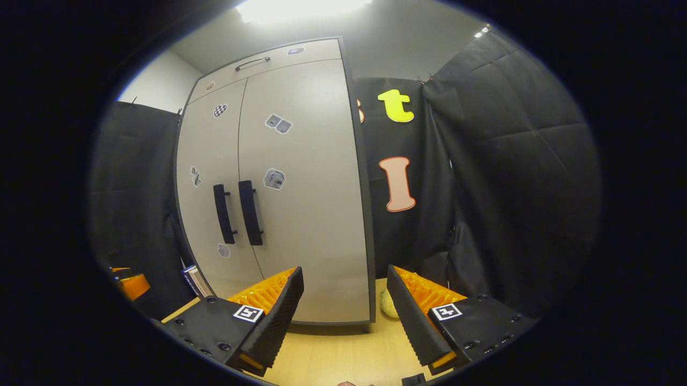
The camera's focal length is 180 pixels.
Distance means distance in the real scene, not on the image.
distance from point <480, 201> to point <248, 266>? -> It's about 0.973 m.
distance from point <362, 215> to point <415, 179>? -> It's about 0.685 m.
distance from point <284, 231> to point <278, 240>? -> It's about 0.030 m.
